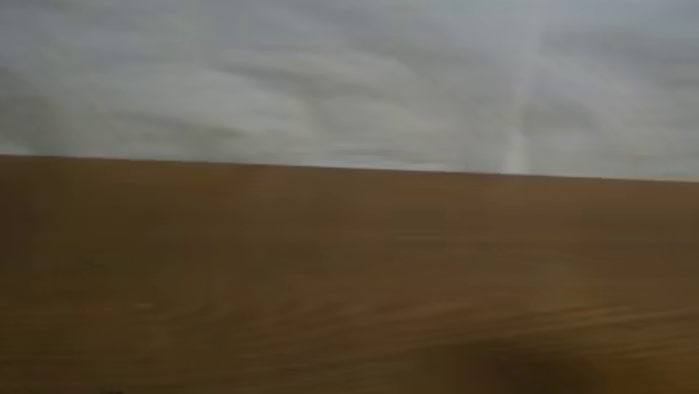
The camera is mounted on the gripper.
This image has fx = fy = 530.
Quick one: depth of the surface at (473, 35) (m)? 0.597 m.
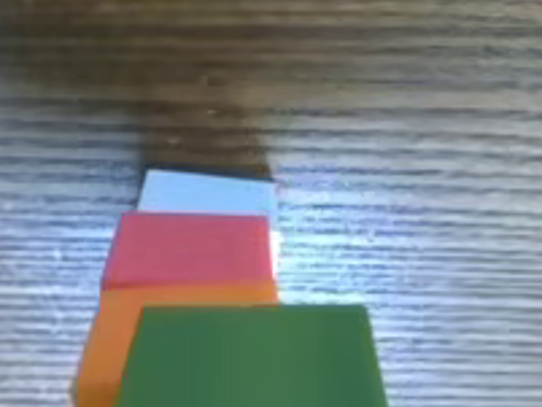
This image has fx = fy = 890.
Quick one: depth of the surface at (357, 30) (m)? 0.171 m.
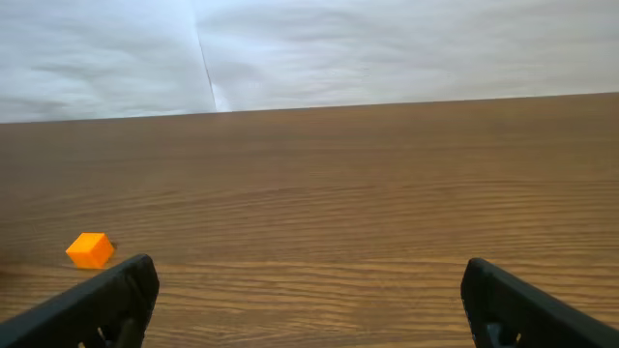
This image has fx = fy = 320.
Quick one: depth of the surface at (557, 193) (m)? 0.373 m.
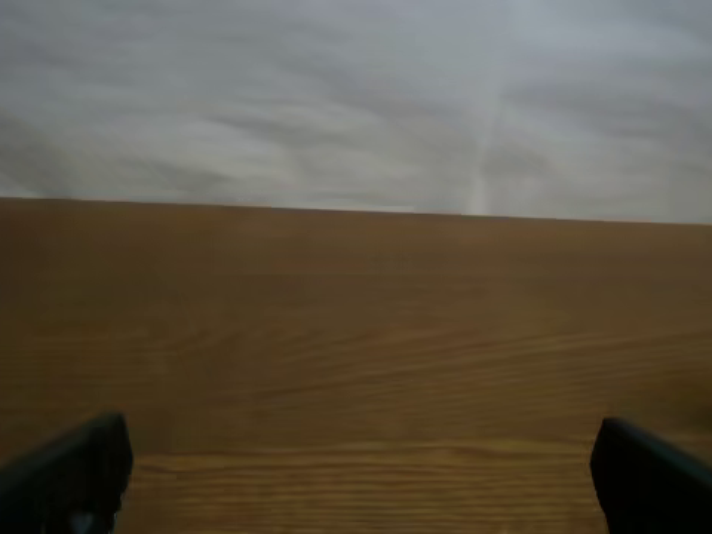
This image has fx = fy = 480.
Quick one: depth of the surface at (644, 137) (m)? 0.650 m.
